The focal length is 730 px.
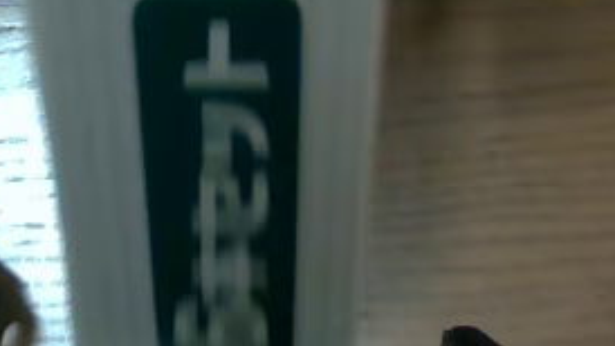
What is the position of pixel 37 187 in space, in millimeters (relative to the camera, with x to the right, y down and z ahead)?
(-50, 3, 131)

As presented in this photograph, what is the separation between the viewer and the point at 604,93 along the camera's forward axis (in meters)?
0.131

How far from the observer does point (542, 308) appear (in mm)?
155

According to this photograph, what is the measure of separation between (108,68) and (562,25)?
0.101 meters

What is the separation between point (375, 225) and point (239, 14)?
0.347ft

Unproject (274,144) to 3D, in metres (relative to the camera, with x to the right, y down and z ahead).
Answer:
(-0.002, -0.002, 0.042)

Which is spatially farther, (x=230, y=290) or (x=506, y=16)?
(x=506, y=16)

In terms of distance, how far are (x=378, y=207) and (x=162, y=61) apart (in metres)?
0.103

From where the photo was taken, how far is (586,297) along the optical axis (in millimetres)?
154

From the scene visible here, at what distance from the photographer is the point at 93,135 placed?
0.137ft

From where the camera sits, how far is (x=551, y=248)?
147mm

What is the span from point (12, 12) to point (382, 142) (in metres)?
0.068

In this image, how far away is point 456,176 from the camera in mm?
137

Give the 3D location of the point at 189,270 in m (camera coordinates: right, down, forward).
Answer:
(-0.008, 0.006, 0.047)

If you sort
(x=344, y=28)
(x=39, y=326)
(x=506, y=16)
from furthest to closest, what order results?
(x=39, y=326), (x=506, y=16), (x=344, y=28)

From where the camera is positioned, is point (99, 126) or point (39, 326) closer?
point (99, 126)

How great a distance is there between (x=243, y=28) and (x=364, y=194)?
13 millimetres

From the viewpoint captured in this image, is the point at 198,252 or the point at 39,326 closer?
the point at 198,252

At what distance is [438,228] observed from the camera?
14.3 cm

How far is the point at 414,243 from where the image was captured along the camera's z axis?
14.4 centimetres

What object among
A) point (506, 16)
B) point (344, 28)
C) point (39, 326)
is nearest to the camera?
point (344, 28)

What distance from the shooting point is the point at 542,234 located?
145mm

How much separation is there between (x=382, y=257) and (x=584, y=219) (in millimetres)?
38
